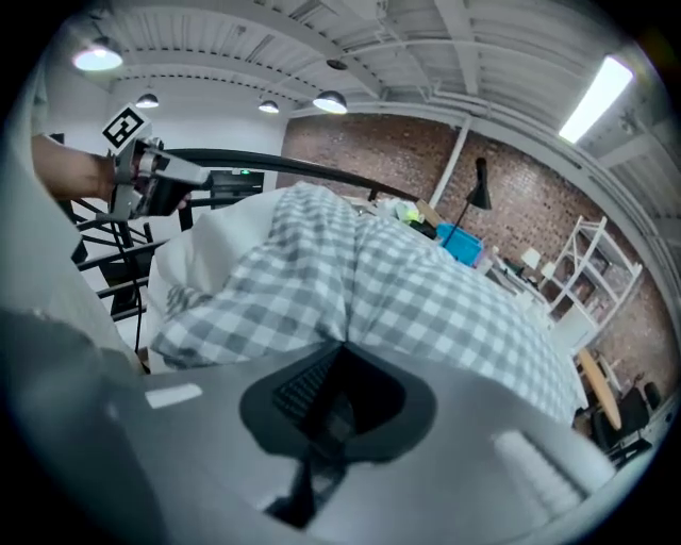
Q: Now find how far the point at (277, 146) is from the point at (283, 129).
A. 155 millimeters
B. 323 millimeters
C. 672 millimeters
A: C
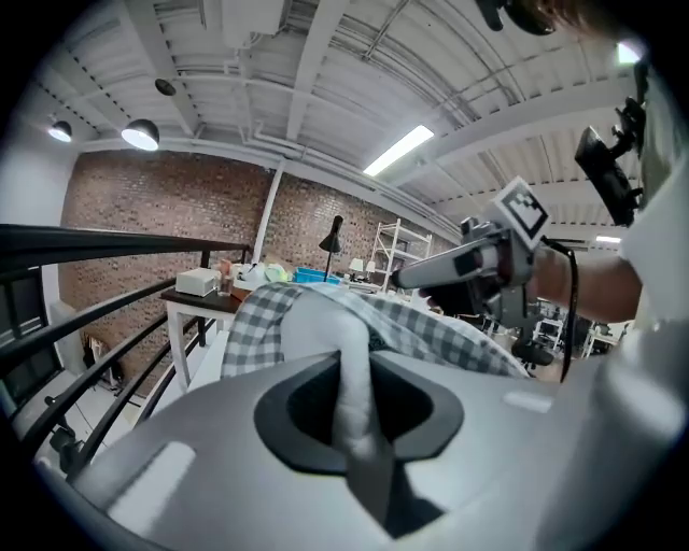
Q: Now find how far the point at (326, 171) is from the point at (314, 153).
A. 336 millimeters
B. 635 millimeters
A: B
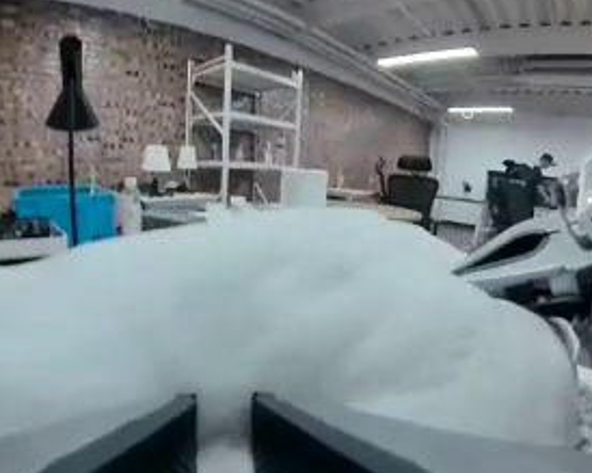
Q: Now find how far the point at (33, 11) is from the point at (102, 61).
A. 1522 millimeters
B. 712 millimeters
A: B
